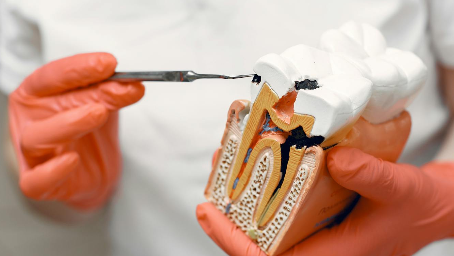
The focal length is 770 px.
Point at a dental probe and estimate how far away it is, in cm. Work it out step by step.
Location: (167, 76)
Endpoints: (109, 77), (254, 74)
Size in pixels = sqrt((254 - 109)**2 + (77 - 74)**2) = 145 px
True size ~ 9.5 cm
Depth = focal length * true size / size in pixels = 770 * 9.5 / 145 = 50.4 cm
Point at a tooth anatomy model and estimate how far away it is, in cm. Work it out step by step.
Location: (308, 125)
Endpoints: (234, 222), (385, 41)
Size in pixels = sqrt((385 - 234)**2 + (222 - 41)**2) = 236 px
True size ~ 14.8 cm
Depth = focal length * true size / size in pixels = 770 * 14.8 / 236 = 48.3 cm
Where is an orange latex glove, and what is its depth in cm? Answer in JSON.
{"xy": [372, 220], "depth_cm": 53.7}
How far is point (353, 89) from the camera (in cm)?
45.1
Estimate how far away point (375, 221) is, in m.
0.54
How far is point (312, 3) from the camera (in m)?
0.59
